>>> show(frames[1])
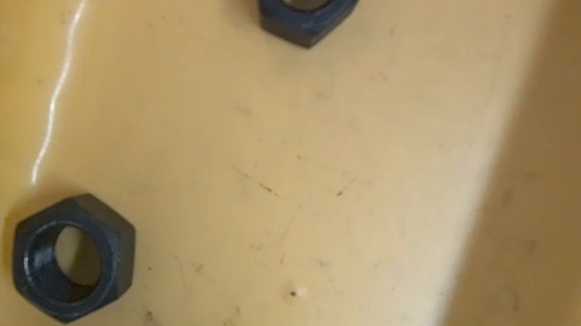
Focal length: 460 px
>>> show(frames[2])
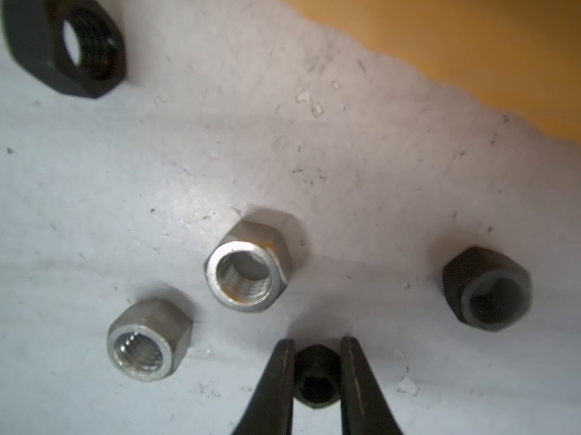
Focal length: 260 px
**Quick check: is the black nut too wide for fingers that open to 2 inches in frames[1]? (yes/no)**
no

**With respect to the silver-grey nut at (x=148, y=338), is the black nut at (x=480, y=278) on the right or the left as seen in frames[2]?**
right

